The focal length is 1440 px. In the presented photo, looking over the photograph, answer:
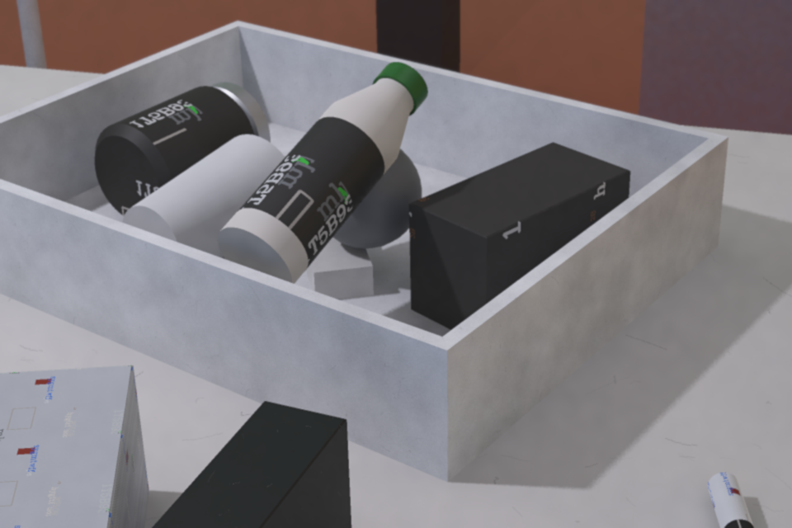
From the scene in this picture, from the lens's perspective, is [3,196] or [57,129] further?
[57,129]

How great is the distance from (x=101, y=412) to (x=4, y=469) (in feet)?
0.171

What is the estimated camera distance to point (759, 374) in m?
0.778

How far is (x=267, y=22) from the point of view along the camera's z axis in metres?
3.879

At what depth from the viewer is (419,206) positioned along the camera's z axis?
0.803 metres

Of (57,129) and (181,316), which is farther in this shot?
(57,129)

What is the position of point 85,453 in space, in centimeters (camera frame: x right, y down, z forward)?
(-13.0, 7.9, 60.3)

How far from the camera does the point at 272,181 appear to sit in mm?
764

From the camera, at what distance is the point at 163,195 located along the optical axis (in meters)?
0.846

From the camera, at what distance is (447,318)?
0.817m

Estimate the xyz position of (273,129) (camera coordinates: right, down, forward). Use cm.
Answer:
(-9.2, -10.2, 108.5)

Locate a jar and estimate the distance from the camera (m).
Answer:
(172, 139), 0.915 m

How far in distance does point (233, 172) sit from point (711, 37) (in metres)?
1.463

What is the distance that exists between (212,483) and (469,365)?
154 millimetres

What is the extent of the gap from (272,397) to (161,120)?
0.817 feet

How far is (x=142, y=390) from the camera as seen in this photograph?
77.6 cm

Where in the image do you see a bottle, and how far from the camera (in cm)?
(323, 177), 76.5 cm

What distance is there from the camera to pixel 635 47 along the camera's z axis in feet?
11.967

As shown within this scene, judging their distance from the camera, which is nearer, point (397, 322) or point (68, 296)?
point (397, 322)
